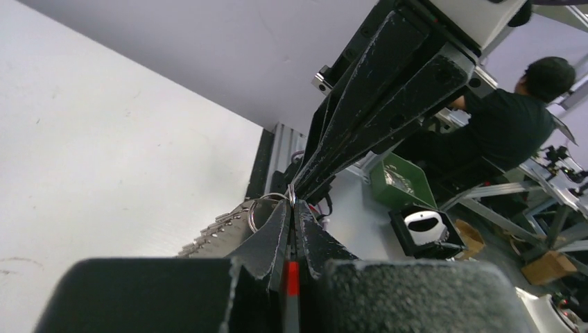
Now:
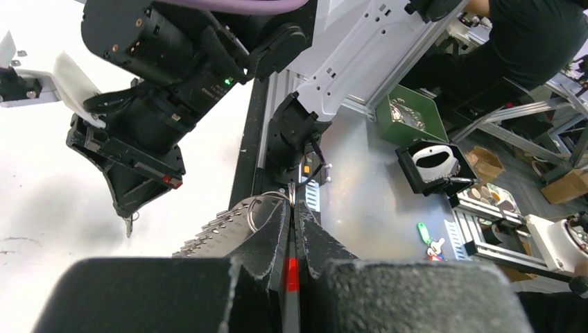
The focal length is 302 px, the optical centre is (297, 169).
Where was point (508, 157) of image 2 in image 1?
[488, 233]
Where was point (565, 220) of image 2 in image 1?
[550, 296]
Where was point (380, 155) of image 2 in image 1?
[374, 216]
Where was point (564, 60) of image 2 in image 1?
[533, 148]
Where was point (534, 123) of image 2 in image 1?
[511, 203]
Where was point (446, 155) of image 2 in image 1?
[436, 221]
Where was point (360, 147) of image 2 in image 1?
[355, 206]
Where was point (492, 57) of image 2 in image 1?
[471, 139]
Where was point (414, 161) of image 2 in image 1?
[406, 224]
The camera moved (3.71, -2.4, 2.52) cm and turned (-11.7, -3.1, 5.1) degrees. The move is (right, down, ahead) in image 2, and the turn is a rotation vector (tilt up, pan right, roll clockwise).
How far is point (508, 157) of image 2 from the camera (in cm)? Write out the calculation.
Match in image 1: (488, 233)
Lens distortion: small
With the camera's turn undone = (488, 233) rotated by (11.7, 3.1, -5.1) degrees = (511, 153)
Shift in y = 153 - 157 = -4 px, too small to triangulate
Depth: about 330.1 cm
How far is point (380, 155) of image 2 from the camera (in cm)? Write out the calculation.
Match in image 1: (374, 216)
Lens distortion: small
With the camera's turn undone = (374, 216) rotated by (11.7, 3.1, -5.1) degrees = (392, 146)
Shift in x = 392 - 380 = 12 px
Pixels from centre = 392 - 297 = 95 px
Depth = (focal length * move right - pixels from centre * move ahead) / shift = (302 * 3.71 - 95 * 2.52) / 12 = (1120.42 - 239.4) / 12 = 881.02 / 12 = 73.4 cm
